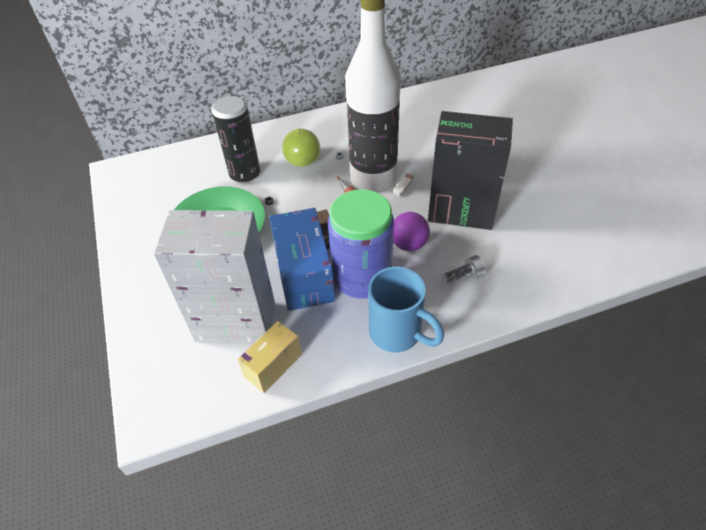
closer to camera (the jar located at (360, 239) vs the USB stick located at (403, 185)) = the jar
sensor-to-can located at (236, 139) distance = 859mm
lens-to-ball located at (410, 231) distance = 786mm
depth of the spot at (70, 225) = 1913mm
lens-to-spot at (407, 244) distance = 793mm
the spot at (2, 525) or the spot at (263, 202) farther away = the spot at (2, 525)
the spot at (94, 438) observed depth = 1437mm
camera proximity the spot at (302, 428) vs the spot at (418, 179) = the spot at (418, 179)
